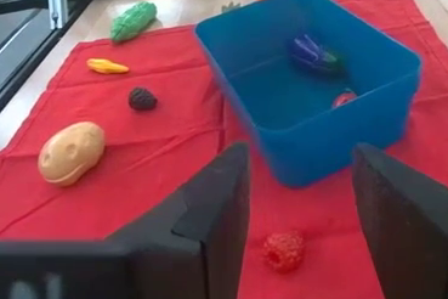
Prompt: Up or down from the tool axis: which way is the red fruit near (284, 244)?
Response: down

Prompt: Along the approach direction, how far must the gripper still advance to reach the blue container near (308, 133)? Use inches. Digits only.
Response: 5.2

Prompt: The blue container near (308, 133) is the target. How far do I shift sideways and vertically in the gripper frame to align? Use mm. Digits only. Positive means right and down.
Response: [15, 53]

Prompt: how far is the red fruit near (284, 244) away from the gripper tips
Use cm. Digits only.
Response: 15.0

